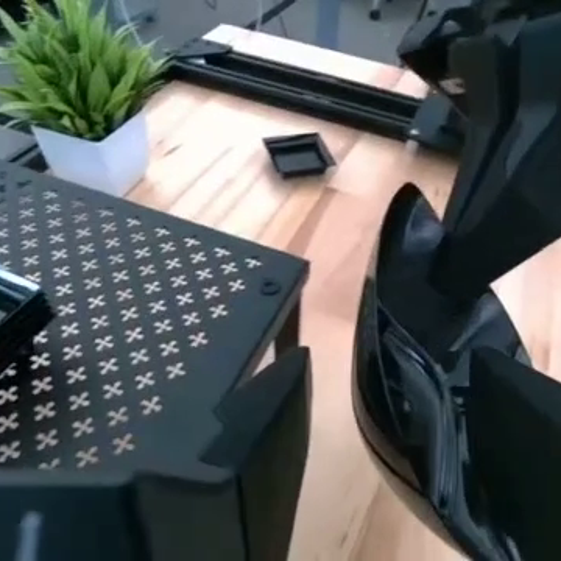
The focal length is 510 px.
Question: find the forward offset of the potted plant from the fingertips along the tool axis
Report lengths in cm. Reply in plain English.
Answer: Around 30.5cm to go.

Question: In camera terms, does the TCP go up or down to point at the potted plant? Reply in plain English.
Answer: In the picture, up.

Question: The potted plant on the left side of the tool? Yes or no?
Answer: yes

